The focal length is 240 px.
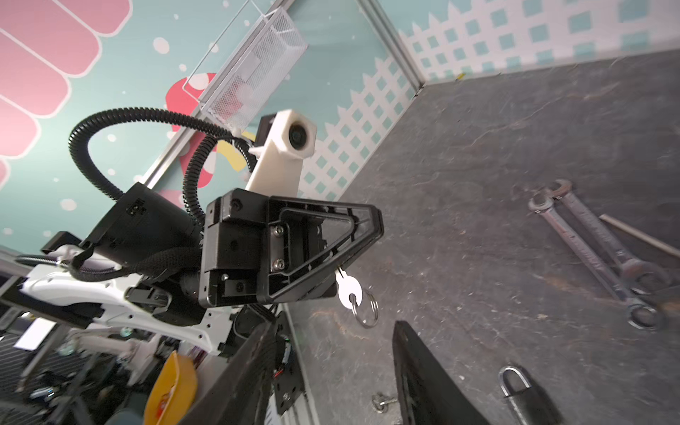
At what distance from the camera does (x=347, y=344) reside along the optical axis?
426 mm

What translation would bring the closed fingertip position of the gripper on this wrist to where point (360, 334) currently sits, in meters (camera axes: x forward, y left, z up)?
(0.325, -0.046, -0.166)

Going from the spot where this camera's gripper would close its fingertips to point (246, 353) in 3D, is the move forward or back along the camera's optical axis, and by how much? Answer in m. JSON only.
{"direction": "back", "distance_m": 0.019}

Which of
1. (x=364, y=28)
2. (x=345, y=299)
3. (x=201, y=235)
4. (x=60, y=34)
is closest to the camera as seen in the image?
(x=345, y=299)

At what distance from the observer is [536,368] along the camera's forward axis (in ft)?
0.814

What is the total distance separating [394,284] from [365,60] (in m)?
0.614

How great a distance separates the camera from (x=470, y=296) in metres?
0.328

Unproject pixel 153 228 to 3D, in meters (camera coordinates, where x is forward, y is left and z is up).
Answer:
(0.183, 0.139, -0.018)

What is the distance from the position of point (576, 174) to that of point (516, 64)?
332 mm

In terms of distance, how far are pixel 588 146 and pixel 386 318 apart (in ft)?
1.212

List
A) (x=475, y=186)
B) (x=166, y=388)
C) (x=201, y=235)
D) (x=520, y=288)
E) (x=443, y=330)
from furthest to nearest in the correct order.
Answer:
(x=166, y=388) > (x=475, y=186) > (x=443, y=330) > (x=520, y=288) > (x=201, y=235)

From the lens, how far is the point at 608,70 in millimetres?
356

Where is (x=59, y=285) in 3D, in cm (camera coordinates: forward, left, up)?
(29.1, 33.7, -9.5)

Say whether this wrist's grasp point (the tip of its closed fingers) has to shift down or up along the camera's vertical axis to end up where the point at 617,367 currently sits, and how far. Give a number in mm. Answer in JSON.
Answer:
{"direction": "down", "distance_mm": 87}

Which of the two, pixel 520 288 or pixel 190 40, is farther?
pixel 190 40

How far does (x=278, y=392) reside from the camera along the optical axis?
46.8 centimetres

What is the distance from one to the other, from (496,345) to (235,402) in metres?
0.327

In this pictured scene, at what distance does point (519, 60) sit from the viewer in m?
0.510

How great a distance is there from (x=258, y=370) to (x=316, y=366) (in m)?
0.443

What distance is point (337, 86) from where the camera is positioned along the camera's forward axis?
70.7 cm

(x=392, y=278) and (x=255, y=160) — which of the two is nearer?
(x=255, y=160)

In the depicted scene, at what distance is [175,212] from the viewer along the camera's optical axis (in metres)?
0.199

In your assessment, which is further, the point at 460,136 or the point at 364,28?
the point at 364,28

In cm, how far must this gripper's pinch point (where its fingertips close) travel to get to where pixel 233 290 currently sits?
8.3

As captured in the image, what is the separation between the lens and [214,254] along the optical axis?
0.465 ft

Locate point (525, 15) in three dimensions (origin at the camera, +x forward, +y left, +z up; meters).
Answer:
(0.439, -0.353, 0.326)

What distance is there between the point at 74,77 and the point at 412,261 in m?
0.776
